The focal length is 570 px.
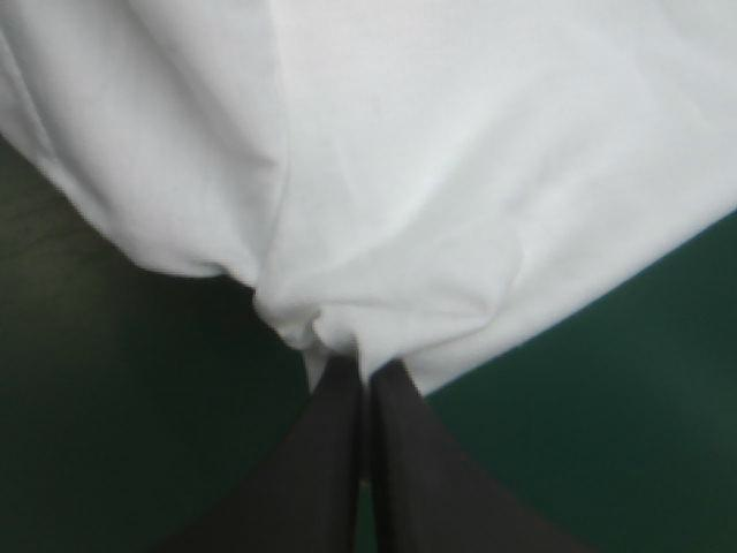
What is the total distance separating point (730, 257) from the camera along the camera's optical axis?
18.8 cm

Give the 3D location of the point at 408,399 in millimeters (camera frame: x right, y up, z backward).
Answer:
(7, -26, -96)

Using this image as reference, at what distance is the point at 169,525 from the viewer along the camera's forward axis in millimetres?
176

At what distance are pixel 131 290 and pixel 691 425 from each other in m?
0.20

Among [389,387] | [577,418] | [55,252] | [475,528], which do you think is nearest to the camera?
[475,528]

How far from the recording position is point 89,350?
0.15 metres

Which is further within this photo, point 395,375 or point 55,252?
point 55,252

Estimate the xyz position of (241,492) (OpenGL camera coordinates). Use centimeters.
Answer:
(-1.5, -3.0, -7.1)

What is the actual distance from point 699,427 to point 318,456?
0.614 feet

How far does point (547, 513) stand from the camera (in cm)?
20.8

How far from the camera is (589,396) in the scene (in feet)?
0.64

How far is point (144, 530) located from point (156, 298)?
76 millimetres

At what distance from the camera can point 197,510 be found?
17.5 cm

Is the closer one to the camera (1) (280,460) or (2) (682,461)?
(1) (280,460)

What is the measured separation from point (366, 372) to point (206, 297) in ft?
0.22

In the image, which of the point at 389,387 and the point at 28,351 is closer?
the point at 389,387

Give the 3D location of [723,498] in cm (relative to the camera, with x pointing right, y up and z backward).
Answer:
(14.1, -9.8, -22.5)

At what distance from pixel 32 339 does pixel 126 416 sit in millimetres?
33

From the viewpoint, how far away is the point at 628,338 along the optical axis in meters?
0.19

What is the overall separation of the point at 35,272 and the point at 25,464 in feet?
0.19

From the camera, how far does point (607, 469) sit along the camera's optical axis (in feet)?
0.68

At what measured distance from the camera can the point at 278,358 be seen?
0.17 meters

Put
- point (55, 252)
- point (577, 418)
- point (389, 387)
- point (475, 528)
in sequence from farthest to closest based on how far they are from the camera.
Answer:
point (577, 418)
point (55, 252)
point (389, 387)
point (475, 528)
